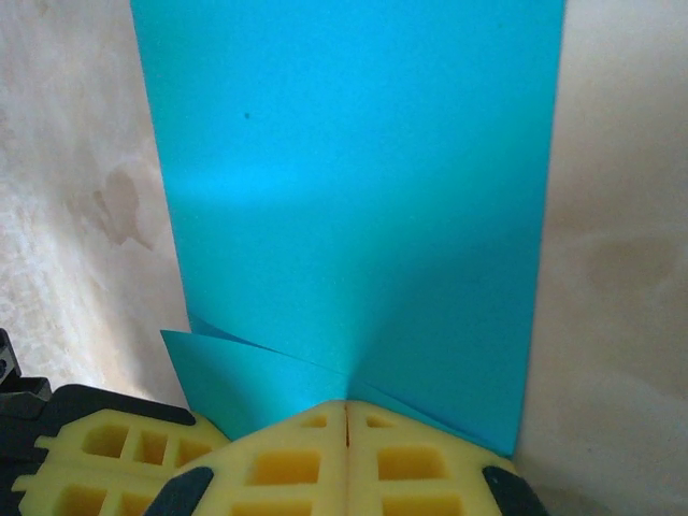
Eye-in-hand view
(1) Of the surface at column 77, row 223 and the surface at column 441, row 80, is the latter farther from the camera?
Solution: No
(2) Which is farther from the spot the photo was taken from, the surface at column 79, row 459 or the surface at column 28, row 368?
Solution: surface at column 28, row 368
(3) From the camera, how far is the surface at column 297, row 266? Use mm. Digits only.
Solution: 96
